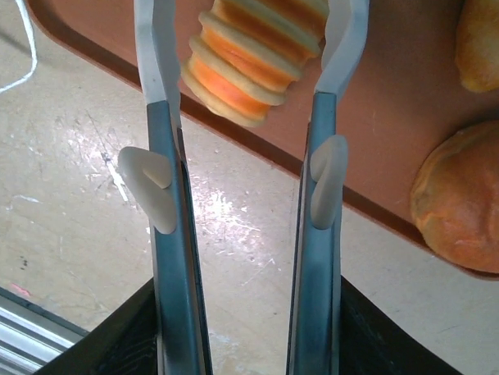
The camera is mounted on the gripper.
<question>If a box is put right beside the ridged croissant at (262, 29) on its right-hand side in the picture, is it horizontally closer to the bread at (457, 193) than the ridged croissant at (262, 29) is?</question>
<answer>yes</answer>
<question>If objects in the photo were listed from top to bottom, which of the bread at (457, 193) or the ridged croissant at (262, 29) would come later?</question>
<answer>the bread</answer>
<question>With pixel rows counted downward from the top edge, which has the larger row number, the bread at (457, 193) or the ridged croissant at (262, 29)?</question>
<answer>the bread</answer>
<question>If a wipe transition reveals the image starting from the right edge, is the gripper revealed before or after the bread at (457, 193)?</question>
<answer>after</answer>
